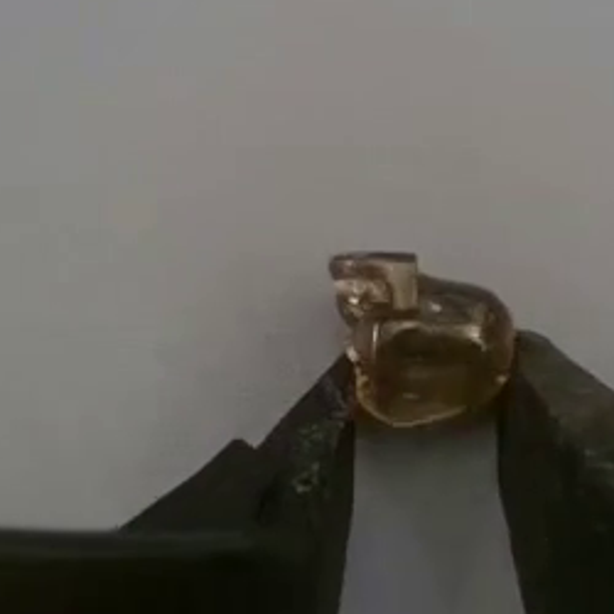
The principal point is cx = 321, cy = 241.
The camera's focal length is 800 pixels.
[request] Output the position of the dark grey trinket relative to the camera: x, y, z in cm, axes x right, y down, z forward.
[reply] (1.2, 1.2, 9.7)
